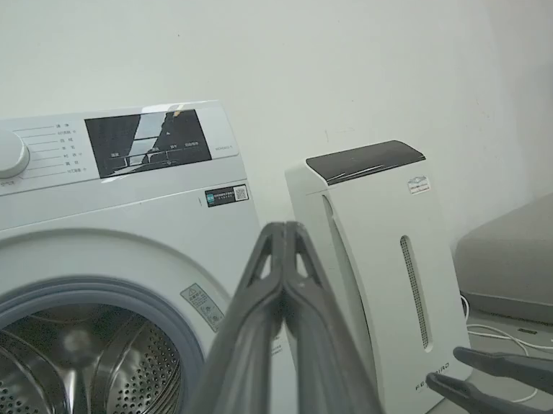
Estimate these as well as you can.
the surface at [549, 208] depth (from camera):
149 centimetres
the surface at [471, 182] distance from the surface at [213, 3]:
126 centimetres
closer to viewer the surface at [187, 70] vs the surface at [137, 166]:
The surface at [137, 166]
est. distance the surface at [202, 29] to the surface at [549, 208]:
159 centimetres
distant one of the surface at [479, 3], the surface at [213, 3]:
The surface at [479, 3]
the surface at [471, 182] compared to the surface at [202, 29], nearer:
The surface at [202, 29]
